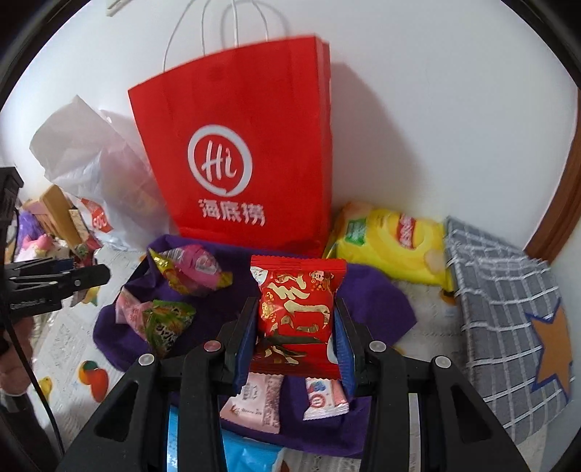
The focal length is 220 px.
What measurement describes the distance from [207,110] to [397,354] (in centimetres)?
23.5

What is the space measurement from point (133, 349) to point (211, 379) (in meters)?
0.251

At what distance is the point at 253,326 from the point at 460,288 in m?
0.235

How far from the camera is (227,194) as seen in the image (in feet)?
0.797

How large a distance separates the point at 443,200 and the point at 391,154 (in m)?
0.117

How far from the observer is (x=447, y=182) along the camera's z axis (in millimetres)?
272

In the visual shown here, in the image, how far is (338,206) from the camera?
34.7 centimetres

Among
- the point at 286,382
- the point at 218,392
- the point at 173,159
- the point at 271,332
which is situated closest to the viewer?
the point at 218,392

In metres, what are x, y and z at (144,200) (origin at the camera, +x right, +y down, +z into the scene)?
(-0.240, -0.074, 0.294)

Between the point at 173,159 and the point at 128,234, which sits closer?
the point at 173,159

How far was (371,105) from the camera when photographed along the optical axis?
0.231 metres

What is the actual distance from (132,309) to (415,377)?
29.8 cm

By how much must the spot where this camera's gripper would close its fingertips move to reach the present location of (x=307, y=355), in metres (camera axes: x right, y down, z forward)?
(0.005, 0.013, -0.034)

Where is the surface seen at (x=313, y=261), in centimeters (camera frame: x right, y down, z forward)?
(1.0, 0.8, 12.6)

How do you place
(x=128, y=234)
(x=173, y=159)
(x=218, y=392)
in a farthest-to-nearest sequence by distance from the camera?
1. (x=128, y=234)
2. (x=173, y=159)
3. (x=218, y=392)

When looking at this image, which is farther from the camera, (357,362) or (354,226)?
(354,226)

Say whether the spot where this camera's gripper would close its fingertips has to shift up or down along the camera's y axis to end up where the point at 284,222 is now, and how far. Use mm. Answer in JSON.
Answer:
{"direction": "up", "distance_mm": 64}

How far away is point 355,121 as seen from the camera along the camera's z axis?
25.2 centimetres

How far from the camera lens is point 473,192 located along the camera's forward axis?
0.877 ft

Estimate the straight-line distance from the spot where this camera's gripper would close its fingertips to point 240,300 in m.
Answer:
0.158

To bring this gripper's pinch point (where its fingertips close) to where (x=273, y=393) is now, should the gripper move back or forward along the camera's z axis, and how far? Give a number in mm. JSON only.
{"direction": "forward", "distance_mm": 47}

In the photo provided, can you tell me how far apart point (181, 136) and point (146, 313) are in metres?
0.196

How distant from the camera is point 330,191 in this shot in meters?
0.287

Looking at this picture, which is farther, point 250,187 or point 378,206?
point 378,206

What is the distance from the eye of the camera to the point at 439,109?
0.204 m

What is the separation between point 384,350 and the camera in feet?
0.235

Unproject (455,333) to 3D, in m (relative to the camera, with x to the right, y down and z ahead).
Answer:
(0.201, 0.108, 0.213)
